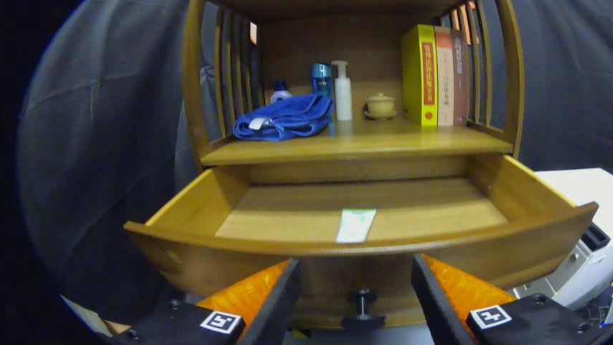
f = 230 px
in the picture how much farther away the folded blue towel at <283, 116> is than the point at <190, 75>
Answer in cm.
The folded blue towel at <283, 116> is farther from the camera than the point at <190, 75> by 13.6 cm.
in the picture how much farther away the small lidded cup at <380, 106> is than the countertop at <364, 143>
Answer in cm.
The small lidded cup at <380, 106> is farther from the camera than the countertop at <364, 143> by 21.9 cm.
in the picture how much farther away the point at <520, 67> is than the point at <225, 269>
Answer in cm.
The point at <520, 67> is farther from the camera than the point at <225, 269> by 3.9 cm.
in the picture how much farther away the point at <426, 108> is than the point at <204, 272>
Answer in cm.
The point at <426, 108> is farther from the camera than the point at <204, 272> by 29.5 cm.
